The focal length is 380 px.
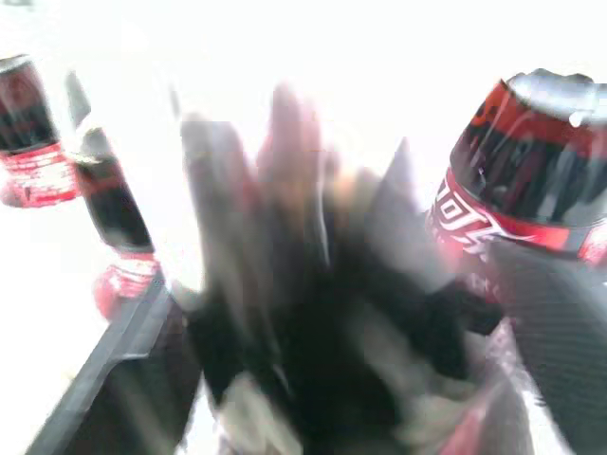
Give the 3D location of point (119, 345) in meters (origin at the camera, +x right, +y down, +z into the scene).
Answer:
(-0.027, 0.018, 0.057)

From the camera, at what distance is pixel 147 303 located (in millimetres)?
63

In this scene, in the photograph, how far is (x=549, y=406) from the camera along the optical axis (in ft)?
0.211

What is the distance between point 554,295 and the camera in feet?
0.217

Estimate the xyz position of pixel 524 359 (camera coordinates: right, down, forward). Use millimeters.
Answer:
(43, 26, 71)

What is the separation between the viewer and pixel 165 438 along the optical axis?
0.063 meters

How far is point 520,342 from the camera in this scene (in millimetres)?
73

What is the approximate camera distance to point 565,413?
0.201 feet

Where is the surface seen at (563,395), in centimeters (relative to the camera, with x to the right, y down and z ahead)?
(4.4, 2.8, 6.2)

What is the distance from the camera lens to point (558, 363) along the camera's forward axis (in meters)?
0.064

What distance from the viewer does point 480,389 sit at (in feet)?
0.245

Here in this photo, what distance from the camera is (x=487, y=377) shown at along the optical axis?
0.251ft
